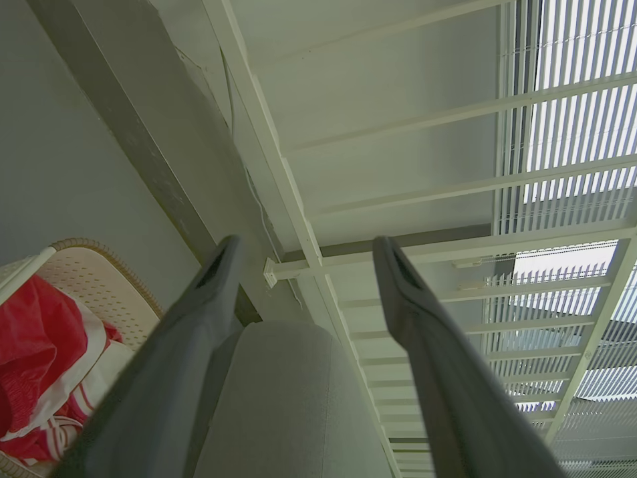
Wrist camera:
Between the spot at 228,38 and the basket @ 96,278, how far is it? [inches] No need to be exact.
Approximately 19 inches.
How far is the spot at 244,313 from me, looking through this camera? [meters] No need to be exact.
Approximately 0.91 meters.
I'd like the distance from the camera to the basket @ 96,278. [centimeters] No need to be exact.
Approximately 41 centimeters.
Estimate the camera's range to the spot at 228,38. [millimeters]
Approximately 577 millimeters.
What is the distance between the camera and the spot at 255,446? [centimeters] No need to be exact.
Approximately 53 centimeters.
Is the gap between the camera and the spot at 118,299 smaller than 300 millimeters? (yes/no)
No.
